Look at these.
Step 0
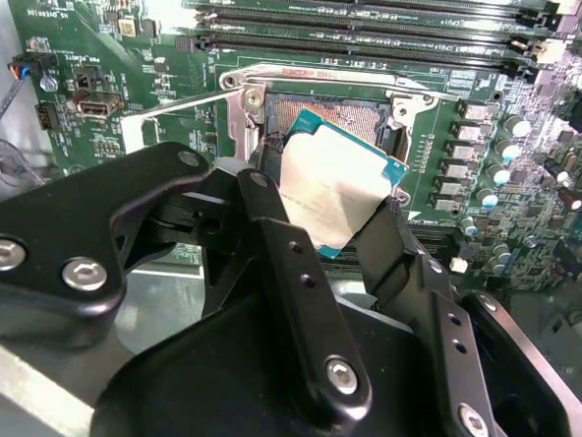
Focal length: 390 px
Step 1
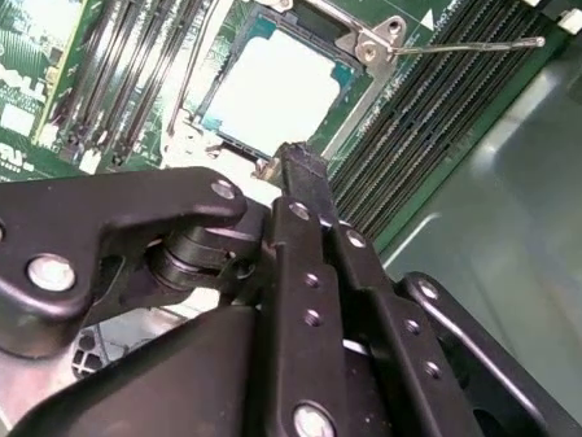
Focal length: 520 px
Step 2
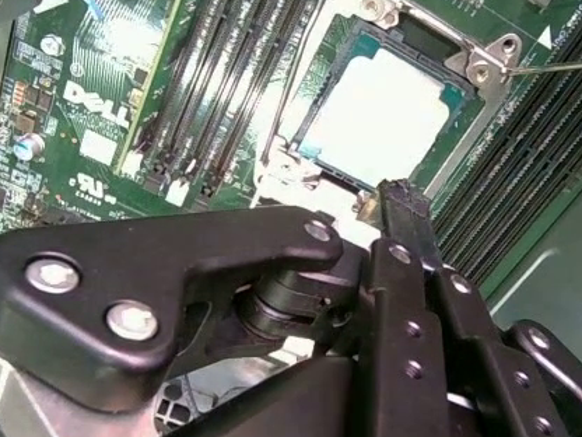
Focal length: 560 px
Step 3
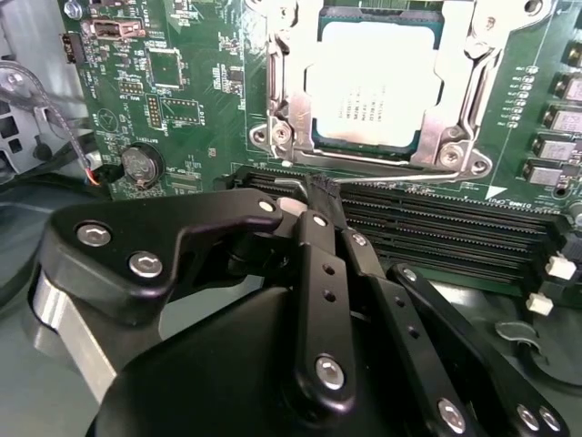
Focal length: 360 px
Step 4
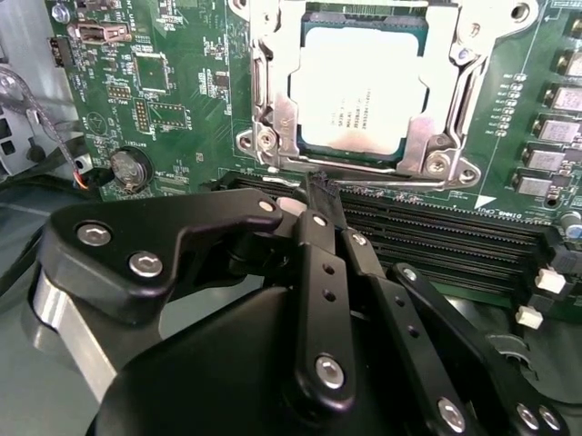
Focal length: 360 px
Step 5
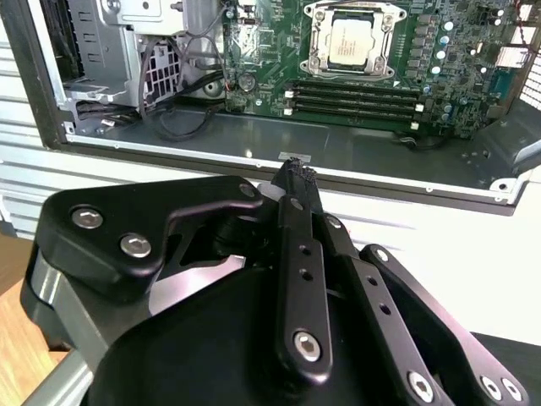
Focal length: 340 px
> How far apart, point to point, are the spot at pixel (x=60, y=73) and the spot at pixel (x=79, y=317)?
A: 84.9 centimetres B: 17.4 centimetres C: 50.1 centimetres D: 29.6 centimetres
D: 29.6 centimetres
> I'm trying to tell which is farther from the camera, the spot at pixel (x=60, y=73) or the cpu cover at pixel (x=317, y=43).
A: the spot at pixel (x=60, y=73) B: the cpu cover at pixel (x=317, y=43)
B: the cpu cover at pixel (x=317, y=43)
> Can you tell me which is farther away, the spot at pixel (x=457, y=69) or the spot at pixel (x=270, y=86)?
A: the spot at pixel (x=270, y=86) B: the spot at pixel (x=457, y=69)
A: the spot at pixel (x=270, y=86)
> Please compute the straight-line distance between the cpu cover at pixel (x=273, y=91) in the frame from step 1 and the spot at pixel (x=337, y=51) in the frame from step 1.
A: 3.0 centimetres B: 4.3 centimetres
A: 3.0 centimetres
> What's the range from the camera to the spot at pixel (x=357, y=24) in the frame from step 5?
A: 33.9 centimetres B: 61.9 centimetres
A: 33.9 centimetres
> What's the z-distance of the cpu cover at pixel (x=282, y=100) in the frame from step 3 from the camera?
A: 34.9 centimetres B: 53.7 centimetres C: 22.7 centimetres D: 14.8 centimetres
D: 14.8 centimetres
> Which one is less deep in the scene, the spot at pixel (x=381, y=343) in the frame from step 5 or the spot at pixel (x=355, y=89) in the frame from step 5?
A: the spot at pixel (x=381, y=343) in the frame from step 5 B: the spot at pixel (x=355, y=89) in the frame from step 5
A: the spot at pixel (x=381, y=343) in the frame from step 5
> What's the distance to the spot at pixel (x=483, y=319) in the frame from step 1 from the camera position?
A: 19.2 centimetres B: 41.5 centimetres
A: 19.2 centimetres
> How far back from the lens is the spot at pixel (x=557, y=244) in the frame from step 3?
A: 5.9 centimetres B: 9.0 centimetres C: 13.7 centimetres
C: 13.7 centimetres
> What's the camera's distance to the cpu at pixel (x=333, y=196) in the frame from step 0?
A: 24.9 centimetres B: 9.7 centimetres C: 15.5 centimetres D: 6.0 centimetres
C: 15.5 centimetres
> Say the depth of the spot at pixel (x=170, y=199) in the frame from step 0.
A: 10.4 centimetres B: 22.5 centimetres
A: 10.4 centimetres
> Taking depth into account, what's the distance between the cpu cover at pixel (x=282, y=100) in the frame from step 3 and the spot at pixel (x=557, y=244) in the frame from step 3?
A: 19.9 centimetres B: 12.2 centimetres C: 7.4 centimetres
B: 12.2 centimetres
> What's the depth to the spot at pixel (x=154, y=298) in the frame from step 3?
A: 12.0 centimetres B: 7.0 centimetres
B: 7.0 centimetres
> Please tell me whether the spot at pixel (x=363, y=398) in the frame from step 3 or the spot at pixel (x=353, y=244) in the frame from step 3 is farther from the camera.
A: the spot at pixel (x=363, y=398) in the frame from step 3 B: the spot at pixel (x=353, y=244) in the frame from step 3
B: the spot at pixel (x=353, y=244) in the frame from step 3
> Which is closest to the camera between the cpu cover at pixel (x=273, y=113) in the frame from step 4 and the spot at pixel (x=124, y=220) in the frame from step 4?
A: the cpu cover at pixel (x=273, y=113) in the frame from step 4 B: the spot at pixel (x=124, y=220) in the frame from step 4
B: the spot at pixel (x=124, y=220) in the frame from step 4
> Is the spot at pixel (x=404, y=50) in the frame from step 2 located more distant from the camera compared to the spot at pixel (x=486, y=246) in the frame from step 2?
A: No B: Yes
A: No
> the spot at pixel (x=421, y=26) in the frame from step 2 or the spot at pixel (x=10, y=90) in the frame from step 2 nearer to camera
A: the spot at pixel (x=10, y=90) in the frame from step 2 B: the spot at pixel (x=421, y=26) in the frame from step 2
B: the spot at pixel (x=421, y=26) in the frame from step 2
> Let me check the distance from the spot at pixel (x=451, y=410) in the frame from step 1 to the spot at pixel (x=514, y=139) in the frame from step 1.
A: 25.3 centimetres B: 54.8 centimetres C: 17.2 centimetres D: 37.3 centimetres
C: 17.2 centimetres
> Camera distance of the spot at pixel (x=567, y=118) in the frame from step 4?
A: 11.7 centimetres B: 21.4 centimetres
A: 11.7 centimetres
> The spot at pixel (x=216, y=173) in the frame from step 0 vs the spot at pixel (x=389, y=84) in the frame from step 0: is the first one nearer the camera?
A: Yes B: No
A: Yes
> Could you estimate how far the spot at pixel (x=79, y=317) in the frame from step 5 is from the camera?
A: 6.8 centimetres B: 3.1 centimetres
A: 6.8 centimetres
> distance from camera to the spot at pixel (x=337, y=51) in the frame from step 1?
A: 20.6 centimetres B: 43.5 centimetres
A: 20.6 centimetres
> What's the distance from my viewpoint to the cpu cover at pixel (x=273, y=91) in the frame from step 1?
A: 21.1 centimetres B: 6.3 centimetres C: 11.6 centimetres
A: 21.1 centimetres
